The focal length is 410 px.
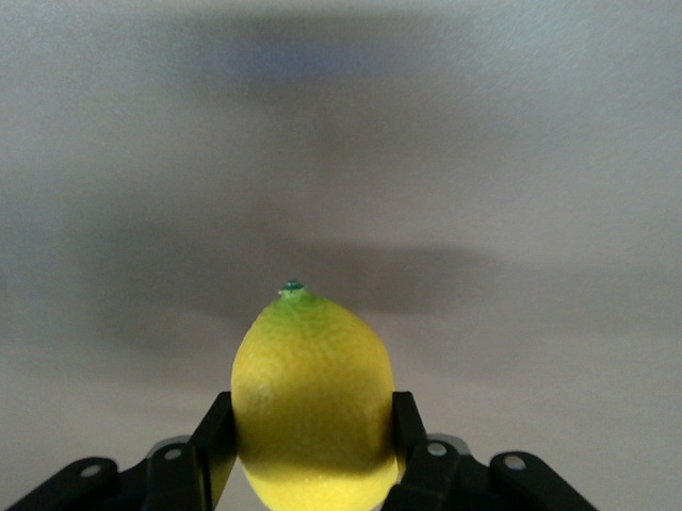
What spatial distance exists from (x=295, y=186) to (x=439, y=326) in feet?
0.353

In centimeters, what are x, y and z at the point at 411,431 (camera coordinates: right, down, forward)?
(2.1, 5.4, 12.6)

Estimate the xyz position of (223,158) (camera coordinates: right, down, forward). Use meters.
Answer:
(-0.058, -0.048, 0.198)

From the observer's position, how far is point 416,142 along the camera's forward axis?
18.2 cm

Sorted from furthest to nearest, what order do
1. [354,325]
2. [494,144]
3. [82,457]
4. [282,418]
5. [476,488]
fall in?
[82,457] > [494,144] > [354,325] > [282,418] > [476,488]

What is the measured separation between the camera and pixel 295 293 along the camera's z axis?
6.08 inches

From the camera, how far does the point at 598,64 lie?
159 mm

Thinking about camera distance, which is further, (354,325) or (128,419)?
(128,419)

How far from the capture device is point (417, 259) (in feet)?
0.685

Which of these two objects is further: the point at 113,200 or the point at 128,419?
the point at 128,419

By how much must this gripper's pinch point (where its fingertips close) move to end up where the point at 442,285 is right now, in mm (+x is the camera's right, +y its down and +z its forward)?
(62, -45, 50)

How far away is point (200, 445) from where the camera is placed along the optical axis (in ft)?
0.389

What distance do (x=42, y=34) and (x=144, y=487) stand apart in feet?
0.641

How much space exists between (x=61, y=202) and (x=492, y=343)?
248mm

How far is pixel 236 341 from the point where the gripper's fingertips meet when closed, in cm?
10.4

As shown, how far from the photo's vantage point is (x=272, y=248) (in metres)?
0.218

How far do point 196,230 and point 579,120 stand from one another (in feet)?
0.615

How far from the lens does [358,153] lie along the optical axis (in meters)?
0.188

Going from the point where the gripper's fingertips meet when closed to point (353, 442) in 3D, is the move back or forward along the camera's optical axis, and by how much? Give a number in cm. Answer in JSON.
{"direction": "back", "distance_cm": 3.8}

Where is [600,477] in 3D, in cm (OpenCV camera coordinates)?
(16.6, 14.2, 26.3)

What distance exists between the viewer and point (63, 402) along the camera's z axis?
11.95 inches

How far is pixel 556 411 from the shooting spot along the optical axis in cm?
24.3

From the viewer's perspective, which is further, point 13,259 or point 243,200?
point 13,259

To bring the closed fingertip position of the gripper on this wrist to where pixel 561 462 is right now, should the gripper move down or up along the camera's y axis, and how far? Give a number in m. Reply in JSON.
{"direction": "down", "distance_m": 0.072}

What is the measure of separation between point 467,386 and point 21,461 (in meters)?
0.375

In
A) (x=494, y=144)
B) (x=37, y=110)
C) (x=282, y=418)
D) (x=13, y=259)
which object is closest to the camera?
(x=282, y=418)

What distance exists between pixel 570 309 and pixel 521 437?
0.098 meters
